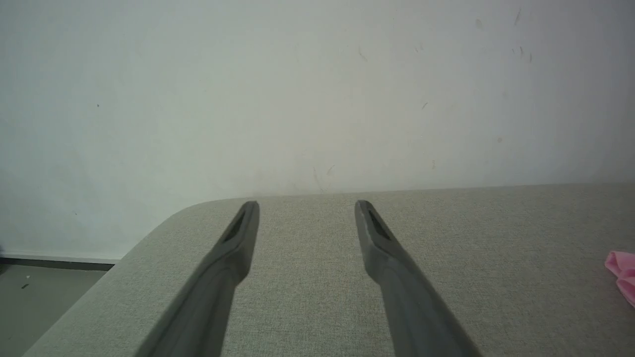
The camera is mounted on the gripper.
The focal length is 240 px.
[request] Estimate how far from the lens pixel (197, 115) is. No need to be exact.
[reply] 54 cm.
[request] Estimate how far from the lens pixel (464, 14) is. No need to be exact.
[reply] 39 cm.
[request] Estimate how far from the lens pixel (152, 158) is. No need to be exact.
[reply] 61 cm.
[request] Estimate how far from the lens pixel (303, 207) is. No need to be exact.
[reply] 42 cm.
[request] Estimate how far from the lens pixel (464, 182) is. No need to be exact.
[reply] 53 cm.
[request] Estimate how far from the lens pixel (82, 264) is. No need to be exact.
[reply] 93 cm.
